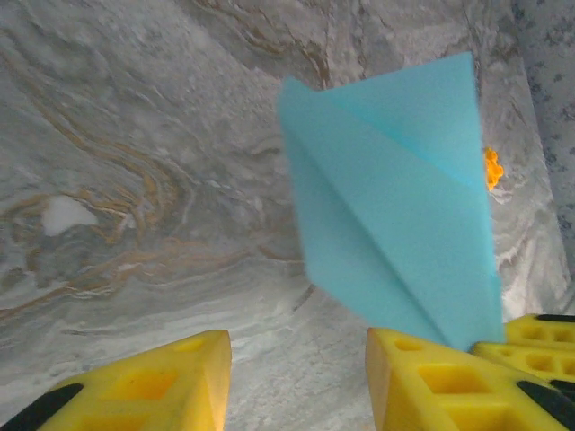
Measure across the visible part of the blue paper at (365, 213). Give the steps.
True size ~ 9.0 cm
Edge pixels: (299, 222), (487, 198)
Size in the image = sqrt((487 - 299)**2 + (222 - 198)**2) = 190 px
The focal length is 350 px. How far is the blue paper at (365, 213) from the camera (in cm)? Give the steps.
Distance = focal length * true size / size in the image = 350 * 9.0 / 190 = 16.6 cm
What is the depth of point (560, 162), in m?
0.559
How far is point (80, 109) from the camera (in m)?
0.173
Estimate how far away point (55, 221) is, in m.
0.163
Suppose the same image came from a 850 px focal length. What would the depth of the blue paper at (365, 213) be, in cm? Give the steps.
Distance = focal length * true size / size in the image = 850 * 9.0 / 190 = 40.3 cm
